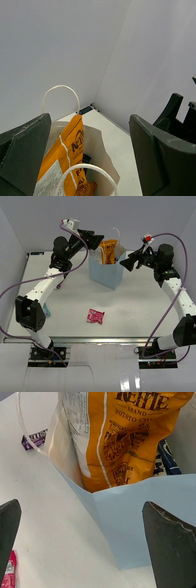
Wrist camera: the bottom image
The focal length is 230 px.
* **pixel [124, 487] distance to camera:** 21.0 centimeters
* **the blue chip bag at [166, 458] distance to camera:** 31.5 centimeters
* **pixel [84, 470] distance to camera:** 32.0 centimeters
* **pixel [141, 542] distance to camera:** 31.4 centimeters
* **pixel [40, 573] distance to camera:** 45.1 centimeters
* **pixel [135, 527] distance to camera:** 26.8 centimeters
